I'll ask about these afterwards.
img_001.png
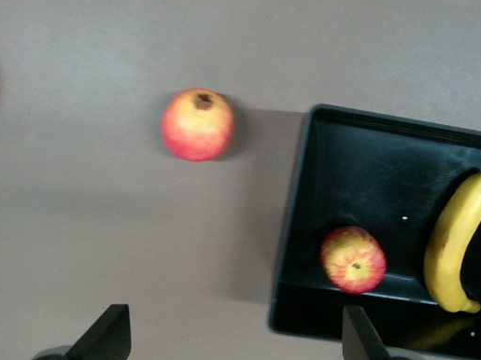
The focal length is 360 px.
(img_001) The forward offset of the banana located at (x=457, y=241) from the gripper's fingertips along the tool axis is 10.3 inches.
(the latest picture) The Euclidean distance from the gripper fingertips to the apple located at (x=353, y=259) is 10.5 inches.
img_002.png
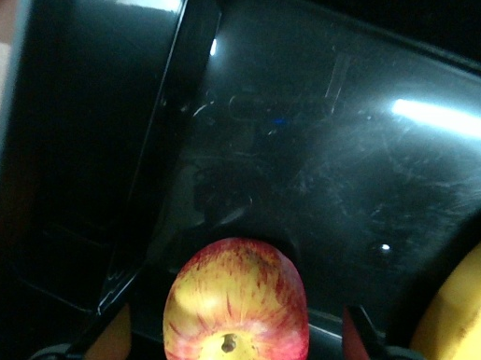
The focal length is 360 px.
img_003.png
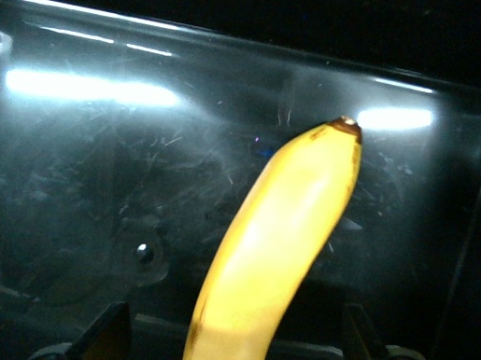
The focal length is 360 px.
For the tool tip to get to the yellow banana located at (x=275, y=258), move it 0.6 inches right, 1.5 inches up and 1.1 inches back.
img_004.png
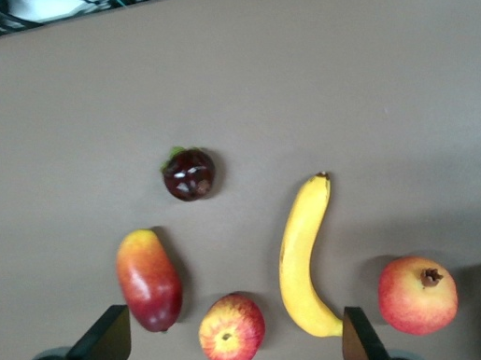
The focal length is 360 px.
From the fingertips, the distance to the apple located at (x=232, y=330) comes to 9.3 inches.
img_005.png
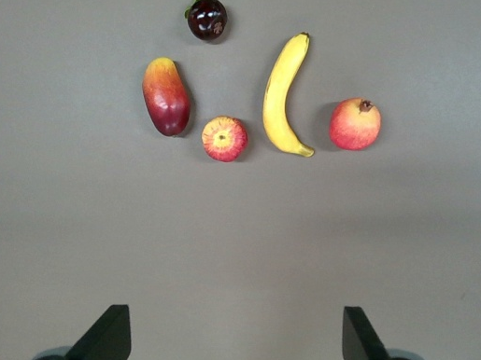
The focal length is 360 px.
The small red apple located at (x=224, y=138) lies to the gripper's left.
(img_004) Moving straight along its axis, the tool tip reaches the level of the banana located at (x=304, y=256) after 9.0 inches.
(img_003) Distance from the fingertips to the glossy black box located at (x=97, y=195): 3.6 inches.
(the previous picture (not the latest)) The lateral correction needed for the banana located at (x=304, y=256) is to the right.
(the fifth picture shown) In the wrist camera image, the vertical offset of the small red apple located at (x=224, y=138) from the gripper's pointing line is 4.1 inches up.
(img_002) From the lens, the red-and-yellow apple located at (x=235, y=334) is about 6.0 inches away.
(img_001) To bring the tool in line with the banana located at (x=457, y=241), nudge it right.
